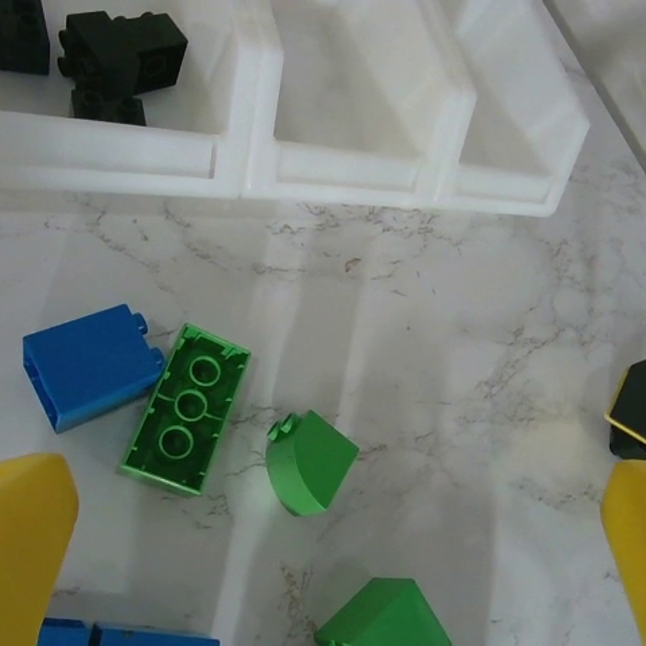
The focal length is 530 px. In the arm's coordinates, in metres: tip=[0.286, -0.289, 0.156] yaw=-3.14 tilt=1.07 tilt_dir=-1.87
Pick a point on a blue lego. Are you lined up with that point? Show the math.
Blue lego: at (88, 364)
Going straight down, the gripper lands at: (164, 537)
Offset right in the image ≈ -0.043 m
Offset up in the image ≈ 0.054 m
Image right, in the arm's axes = (cos(yaw), sin(yaw)) = (cos(-3.14), sin(-3.14)) = (-1.000, -0.002)
Image up, in the arm's axes = (-sin(yaw), cos(yaw)) = (0.002, -1.000)
Move = offset right * image right + offset up * image up = -0.043 * (-1.000, -0.002) + 0.054 * (0.002, -1.000) = (0.043, -0.054) m
Goal = tip + move = (0.286, -0.289) + (0.043, -0.054) = (0.329, -0.343) m
Distance to move = sqrt(0.043^2 + (-0.054)^2) = 0.069 m
Lined up (within 0.02 m)? 0.069 >= 0.02, so no
